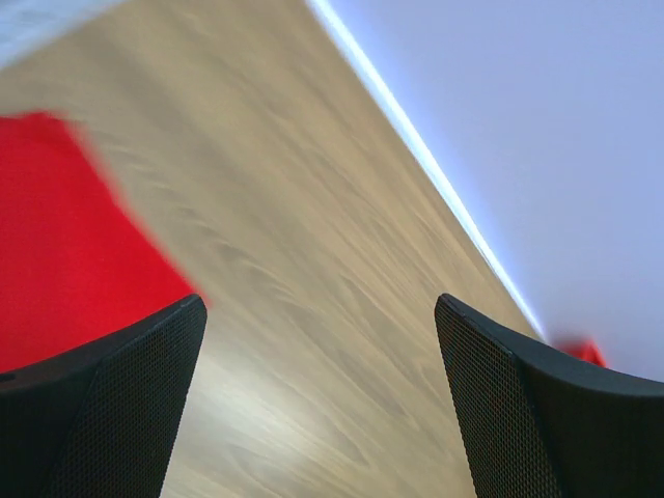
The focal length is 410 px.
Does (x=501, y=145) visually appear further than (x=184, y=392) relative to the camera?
Yes

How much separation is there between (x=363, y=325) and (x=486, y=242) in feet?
1.06

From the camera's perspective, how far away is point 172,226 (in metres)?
0.38

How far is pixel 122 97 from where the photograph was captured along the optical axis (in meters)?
0.36

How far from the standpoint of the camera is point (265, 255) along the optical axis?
435 mm

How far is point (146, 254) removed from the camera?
1.133ft

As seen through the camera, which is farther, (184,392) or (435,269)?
(435,269)

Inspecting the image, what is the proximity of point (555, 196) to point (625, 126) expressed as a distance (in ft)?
0.44

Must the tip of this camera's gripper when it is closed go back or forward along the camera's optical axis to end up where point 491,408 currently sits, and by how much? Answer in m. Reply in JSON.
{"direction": "back", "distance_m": 0.051}

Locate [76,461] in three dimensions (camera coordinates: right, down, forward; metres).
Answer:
(-0.050, 0.040, 0.077)

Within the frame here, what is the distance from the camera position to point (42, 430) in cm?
6.8

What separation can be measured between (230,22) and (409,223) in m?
0.34

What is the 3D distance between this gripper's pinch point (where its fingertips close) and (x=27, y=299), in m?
0.25

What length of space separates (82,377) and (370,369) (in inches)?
18.14

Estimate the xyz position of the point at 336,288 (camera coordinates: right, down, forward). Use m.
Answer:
(0.002, 0.042, 0.491)

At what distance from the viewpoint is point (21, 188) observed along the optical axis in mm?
288

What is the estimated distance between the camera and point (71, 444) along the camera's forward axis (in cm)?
7.6

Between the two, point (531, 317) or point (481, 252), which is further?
point (531, 317)

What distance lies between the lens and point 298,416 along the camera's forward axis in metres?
0.44

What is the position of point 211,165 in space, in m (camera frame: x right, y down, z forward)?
(-0.124, -0.089, 0.406)

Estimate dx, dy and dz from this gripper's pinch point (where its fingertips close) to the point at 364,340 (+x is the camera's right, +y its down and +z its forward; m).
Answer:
(0.044, 0.090, 0.362)

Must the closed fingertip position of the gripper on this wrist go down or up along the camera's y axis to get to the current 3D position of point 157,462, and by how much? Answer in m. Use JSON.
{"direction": "down", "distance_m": 0.039}

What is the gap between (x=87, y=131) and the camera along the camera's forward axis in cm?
34.0

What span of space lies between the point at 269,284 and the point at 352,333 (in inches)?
5.12

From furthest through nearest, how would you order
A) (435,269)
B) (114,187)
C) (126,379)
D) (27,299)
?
(435,269) > (114,187) > (27,299) > (126,379)

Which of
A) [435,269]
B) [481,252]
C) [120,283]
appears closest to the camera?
[120,283]

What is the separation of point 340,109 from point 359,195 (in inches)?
4.49
